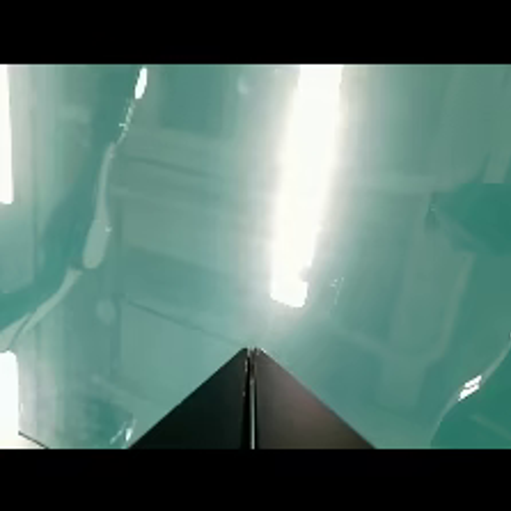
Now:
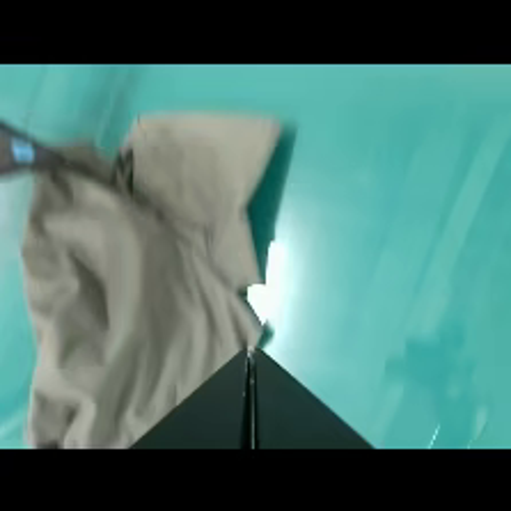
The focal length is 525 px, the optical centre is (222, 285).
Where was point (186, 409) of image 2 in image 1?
on the gripper
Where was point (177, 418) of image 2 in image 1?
on the gripper
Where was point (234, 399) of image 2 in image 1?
on the gripper
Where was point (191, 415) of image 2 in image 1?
on the gripper
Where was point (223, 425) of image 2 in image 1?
on the gripper
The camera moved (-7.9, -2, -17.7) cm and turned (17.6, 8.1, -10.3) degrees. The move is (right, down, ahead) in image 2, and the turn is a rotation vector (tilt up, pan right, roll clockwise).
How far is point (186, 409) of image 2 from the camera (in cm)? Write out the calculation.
Match in image 1: it moves with the camera, so can't triangulate
Depth ≈ 12.0 cm
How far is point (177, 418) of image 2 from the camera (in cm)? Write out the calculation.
Match in image 1: it moves with the camera, so can't triangulate
Depth ≈ 11.6 cm
